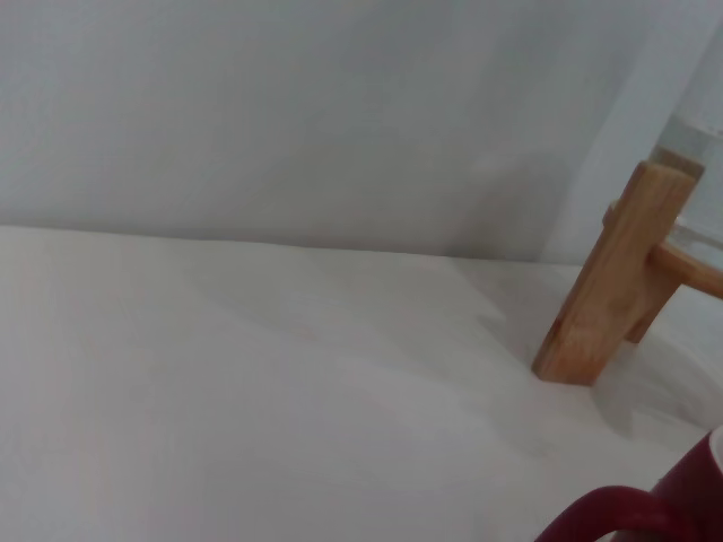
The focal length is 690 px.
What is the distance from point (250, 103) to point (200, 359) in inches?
6.71

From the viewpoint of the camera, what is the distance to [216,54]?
0.39 metres

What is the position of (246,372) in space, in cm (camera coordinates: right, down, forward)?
(-5.1, 4.7, 32.8)

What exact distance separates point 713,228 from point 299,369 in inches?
9.51

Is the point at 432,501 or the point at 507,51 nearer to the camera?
the point at 432,501

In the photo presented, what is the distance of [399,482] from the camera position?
11.68 inches

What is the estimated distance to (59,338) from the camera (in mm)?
305

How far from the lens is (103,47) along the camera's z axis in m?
0.36

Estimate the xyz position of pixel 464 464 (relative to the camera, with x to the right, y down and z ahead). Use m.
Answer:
(0.052, 0.089, 0.323)

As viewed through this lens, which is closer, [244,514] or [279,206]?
[244,514]

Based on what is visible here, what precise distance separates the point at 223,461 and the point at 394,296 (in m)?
0.21

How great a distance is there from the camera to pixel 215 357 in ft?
1.08

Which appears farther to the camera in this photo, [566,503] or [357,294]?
[357,294]

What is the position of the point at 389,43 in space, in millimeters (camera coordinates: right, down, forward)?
(22, -146, 438)

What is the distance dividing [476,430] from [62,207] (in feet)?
0.86

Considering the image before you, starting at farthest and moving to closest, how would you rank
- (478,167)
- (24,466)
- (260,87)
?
(478,167) > (260,87) > (24,466)

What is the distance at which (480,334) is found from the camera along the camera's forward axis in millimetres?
453

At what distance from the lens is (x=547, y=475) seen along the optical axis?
33.8 cm

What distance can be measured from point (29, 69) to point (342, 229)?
0.752 ft

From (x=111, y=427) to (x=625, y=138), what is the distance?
49.7cm

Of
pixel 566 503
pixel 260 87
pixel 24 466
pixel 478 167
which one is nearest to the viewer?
pixel 24 466

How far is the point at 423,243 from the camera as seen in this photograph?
0.55 meters

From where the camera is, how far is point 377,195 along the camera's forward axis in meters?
0.50
